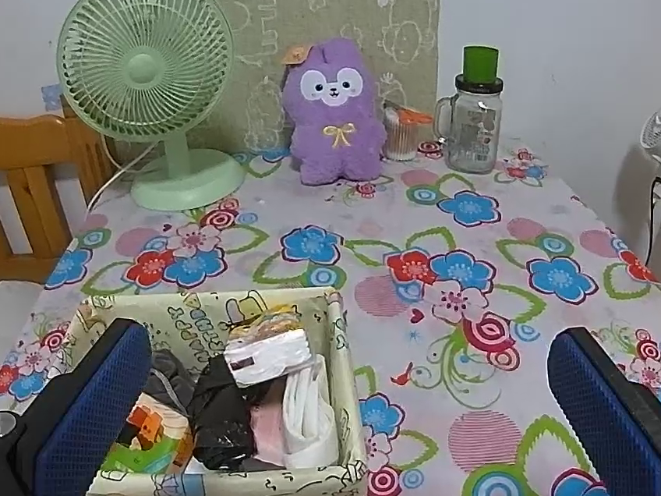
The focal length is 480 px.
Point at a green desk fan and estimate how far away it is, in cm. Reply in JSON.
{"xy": [155, 79], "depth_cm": 50.7}
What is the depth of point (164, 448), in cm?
25.7
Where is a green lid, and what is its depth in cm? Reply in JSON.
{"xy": [481, 64], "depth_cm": 65.0}
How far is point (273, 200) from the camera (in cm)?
65.0
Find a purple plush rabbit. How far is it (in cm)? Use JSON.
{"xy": [334, 114], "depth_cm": 67.3}
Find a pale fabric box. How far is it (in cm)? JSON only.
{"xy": [233, 495], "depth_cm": 20.0}
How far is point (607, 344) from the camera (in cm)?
39.0
